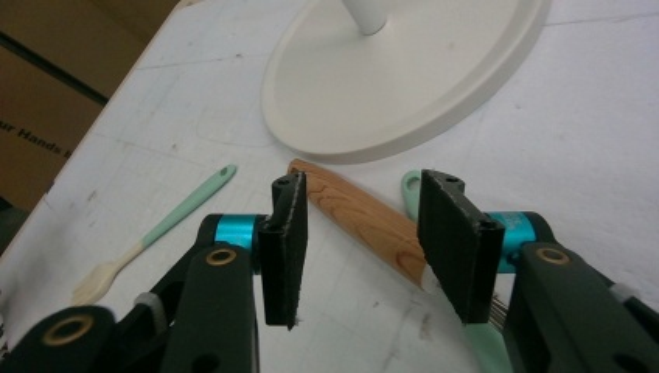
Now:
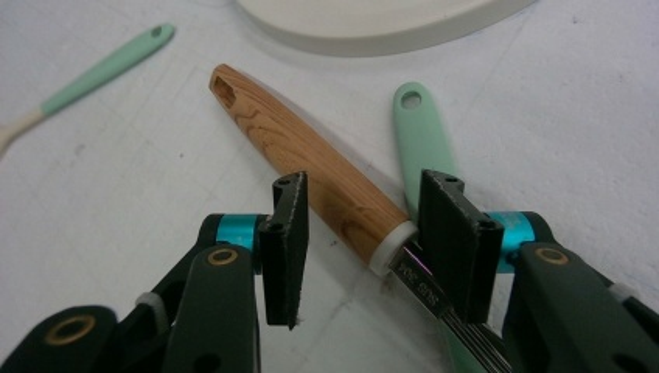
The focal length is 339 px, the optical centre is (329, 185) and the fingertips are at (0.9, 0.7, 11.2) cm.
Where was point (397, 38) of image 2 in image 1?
[395, 142]
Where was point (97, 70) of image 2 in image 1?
[182, 207]
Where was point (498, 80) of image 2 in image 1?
[474, 156]
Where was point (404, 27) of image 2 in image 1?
[398, 134]
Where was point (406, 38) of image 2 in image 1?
[401, 141]
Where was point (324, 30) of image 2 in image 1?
[344, 147]
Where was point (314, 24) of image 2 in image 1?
[337, 145]
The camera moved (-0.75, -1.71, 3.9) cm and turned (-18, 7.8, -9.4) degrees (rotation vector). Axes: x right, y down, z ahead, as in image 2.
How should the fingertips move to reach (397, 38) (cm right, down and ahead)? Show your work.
Match in image 1: (395, 142)
Lens distortion: small
With the camera's turn undone = (395, 142) rotated by (18, -7.8, 9.4) degrees = (367, 37)
Disparity in x = 367 - 397 = -30 px
Pixels from centre = 367 - 329 = 38 px
Depth = (focal length * move right - pixels from centre * move ahead) / disparity = (339 * (-0.75) - 38 * 3.9) / (-30) = (-254.25 - 148.2) / (-30) = -402.45 / (-30) = 13.4 cm
Right of the camera = (x - centre x) * depth / focal length = (397 - 329) * 13.4 / 339 = 2.7 cm
Down from the camera = (y - centre y) * depth / focal length = (38 - 185) * 13.4 / 339 = -5.8 cm
Offset = (right, down, depth) - fingertips = (2.7, -5.8, 13.4) - (0.9, 0.7, 11.2) = (1.8, -6.5, 2.2) cm
Is that point where the fingertips would close? no
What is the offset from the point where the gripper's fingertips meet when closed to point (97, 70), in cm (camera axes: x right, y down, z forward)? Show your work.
Match in image 1: (182, 207)
Lens distortion: small
With the camera's turn undone = (182, 207) rotated by (18, -7.8, 9.4) degrees = (123, 65)
Disparity in x = 123 - 97 = 26 px
Pixels from centre = 123 - 329 = -206 px
Depth = (focal length * move right - pixels from centre * move ahead) / disparity = (339 * (-0.75) - (-206) * 3.9) / 26 = (-254.25 - (-803.4)) / 26 = 549.15 / 26 = 21.1 cm
Right of the camera ≈ -14.7 cm
Down from the camera ≈ -7.2 cm
Offset = (right, down, depth) - fingertips = (-14.7, -7.2, 21.1) - (0.9, 0.7, 11.2) = (-15.6, -7.9, 9.9) cm
Is that point where the fingertips would close? no
